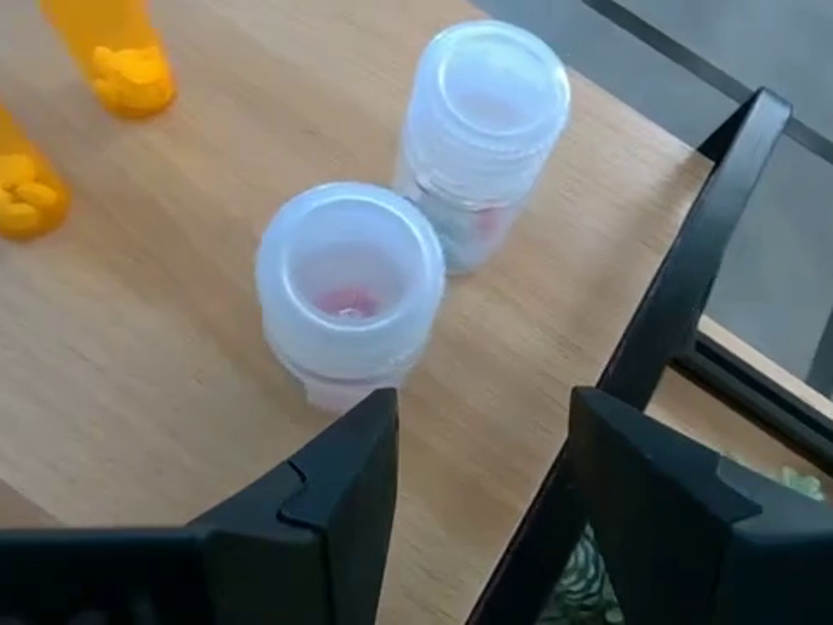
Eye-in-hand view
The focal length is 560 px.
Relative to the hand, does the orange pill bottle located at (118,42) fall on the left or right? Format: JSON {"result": "left"}
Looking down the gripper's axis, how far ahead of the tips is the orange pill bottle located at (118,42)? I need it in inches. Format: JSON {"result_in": 2.2}
